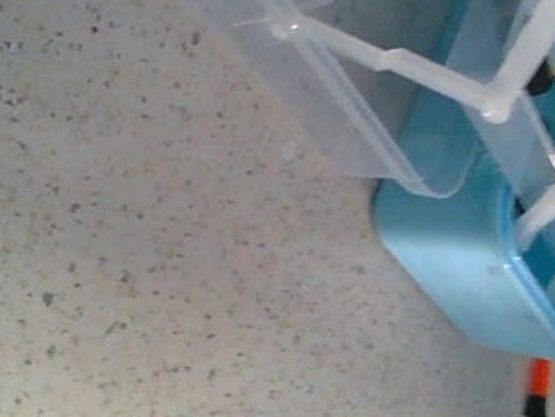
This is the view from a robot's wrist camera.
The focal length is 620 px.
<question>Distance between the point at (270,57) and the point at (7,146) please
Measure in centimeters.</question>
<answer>approximately 9.5 cm</answer>
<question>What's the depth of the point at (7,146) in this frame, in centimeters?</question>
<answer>approximately 17.6 cm</answer>
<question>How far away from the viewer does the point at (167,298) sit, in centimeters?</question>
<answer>approximately 21.8 cm</answer>
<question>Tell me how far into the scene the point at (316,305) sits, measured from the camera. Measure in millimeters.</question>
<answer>approximately 275 mm</answer>
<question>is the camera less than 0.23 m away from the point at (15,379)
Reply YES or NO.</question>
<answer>YES</answer>
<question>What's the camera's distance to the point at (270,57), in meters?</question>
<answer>approximately 0.221 m</answer>
